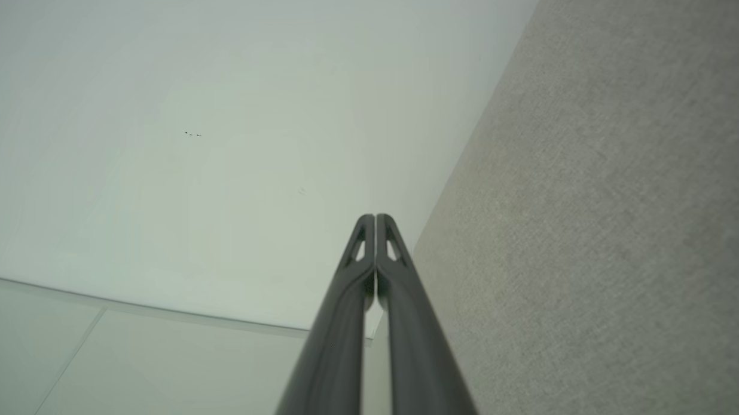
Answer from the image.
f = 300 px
[request] Give the depth of point 164,280 relative to the camera.
[reply] Its depth is about 81.6 centimeters.
[request] Ranking point 623,74 and point 132,135 by distance from the camera, which comes out farther?
[reply] Point 132,135, by depth.
[request] camera distance: point 635,137 less than point 397,158? (yes/no)
[reply] Yes.
[request] Give an estimate of the distance between point 397,158 and point 132,135.
[reply] The distance is about 54.0 centimeters.
